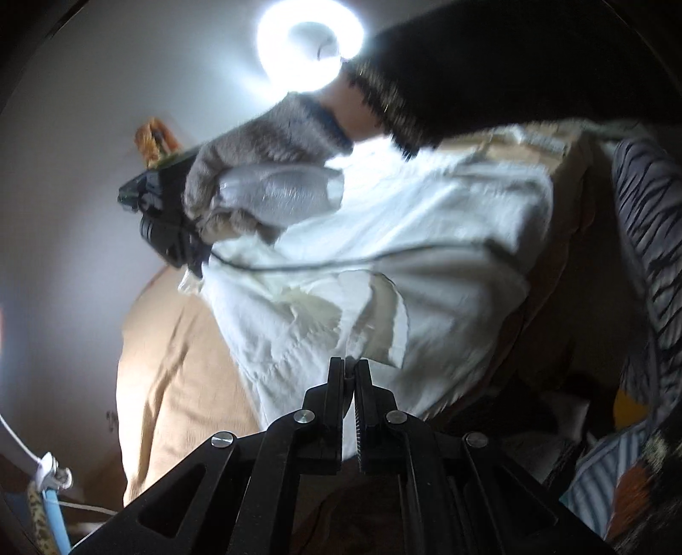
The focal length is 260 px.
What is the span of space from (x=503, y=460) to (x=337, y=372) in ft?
0.235

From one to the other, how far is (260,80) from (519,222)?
0.684 m

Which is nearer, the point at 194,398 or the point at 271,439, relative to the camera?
the point at 271,439

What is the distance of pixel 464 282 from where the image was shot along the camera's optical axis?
0.660ft

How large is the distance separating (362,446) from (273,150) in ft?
0.474

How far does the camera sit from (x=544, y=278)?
0.748 feet

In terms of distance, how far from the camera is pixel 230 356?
0.254 m

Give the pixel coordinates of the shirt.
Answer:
(426,239)

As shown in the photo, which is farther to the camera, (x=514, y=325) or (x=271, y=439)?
(x=514, y=325)

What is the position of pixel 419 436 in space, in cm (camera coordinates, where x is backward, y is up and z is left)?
(-6.5, -4.1, -2.2)

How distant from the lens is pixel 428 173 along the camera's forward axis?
1.233 ft

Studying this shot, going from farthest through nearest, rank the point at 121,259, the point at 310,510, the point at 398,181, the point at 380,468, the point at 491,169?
the point at 121,259 → the point at 398,181 → the point at 491,169 → the point at 310,510 → the point at 380,468

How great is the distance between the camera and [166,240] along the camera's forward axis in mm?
158

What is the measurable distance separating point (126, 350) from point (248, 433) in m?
0.351

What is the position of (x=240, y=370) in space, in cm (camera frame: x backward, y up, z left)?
(-22.8, -7.4, 9.8)

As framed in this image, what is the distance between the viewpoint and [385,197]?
36.6 centimetres

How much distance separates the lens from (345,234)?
0.332 metres

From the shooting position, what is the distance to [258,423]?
18.8 centimetres
